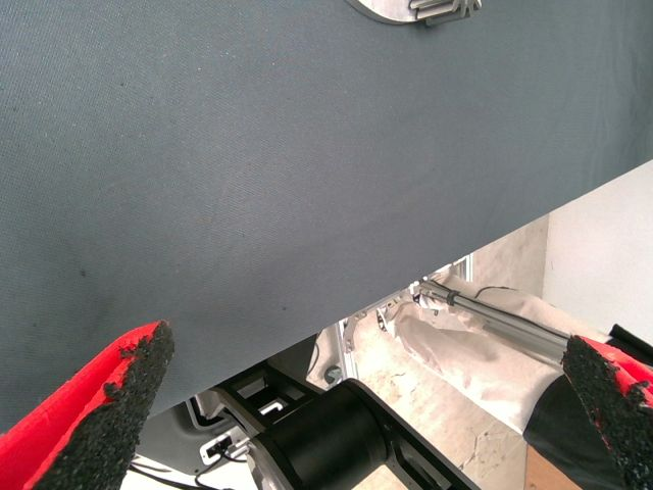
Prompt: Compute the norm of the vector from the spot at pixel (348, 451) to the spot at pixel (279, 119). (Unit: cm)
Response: Looks like 43.0 cm.

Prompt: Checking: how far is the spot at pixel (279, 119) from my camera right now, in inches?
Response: That's 7.9 in.

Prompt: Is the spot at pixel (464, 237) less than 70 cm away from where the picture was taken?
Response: Yes

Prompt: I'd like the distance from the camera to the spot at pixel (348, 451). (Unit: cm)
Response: The camera is 48.8 cm from the spot at pixel (348, 451).

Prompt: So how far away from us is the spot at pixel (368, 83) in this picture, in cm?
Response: It's 22.6 cm away.

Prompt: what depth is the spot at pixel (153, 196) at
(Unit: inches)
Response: Estimated at 6.8 in.

